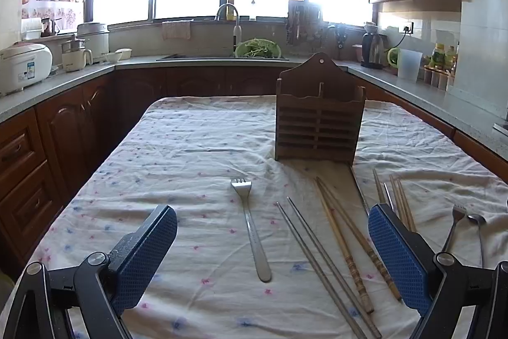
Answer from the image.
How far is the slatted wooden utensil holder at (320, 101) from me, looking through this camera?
I'd estimate 40.4 cm.
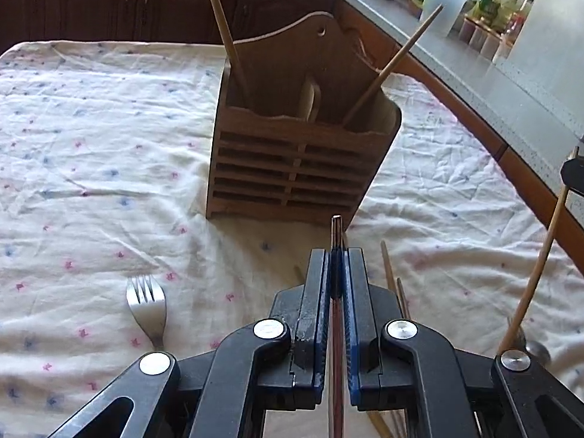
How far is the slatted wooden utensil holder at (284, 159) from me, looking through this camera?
I'd estimate 30.2 cm.
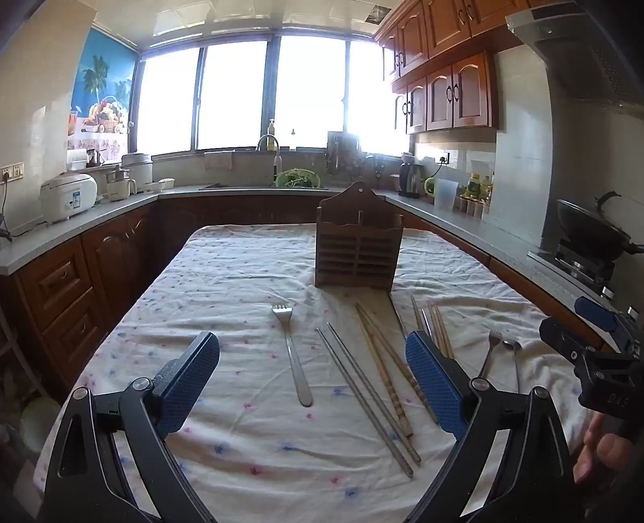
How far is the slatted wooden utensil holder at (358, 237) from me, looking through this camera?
I'd estimate 40.6 cm.
